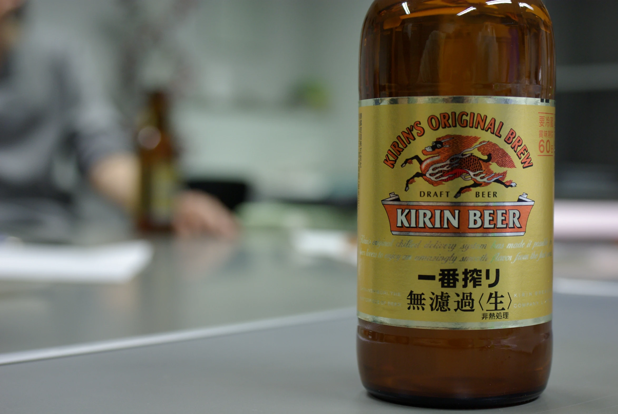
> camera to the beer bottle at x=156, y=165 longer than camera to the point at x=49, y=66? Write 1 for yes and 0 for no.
0
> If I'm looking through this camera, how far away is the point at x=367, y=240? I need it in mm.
755
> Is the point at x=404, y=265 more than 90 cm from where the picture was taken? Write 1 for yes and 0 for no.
0
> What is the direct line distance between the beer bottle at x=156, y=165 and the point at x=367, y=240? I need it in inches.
37.7
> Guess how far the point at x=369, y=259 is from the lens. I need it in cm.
75.2
